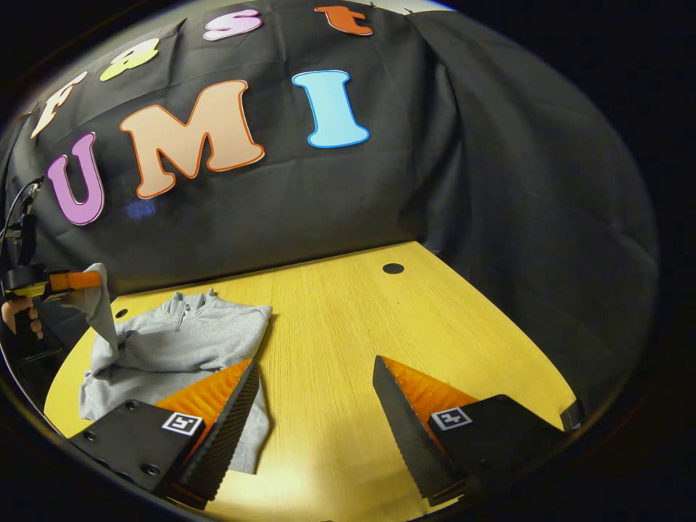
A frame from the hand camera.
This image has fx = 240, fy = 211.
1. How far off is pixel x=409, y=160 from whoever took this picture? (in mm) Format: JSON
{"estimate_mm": 611}
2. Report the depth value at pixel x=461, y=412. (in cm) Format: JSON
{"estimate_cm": 6.9}
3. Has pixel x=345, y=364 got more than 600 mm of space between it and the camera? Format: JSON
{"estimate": false}
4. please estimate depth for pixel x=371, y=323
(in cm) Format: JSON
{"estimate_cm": 41.3}
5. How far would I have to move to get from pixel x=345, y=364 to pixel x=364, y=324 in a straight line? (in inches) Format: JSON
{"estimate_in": 4.0}
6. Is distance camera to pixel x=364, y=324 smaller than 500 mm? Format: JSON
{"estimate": true}
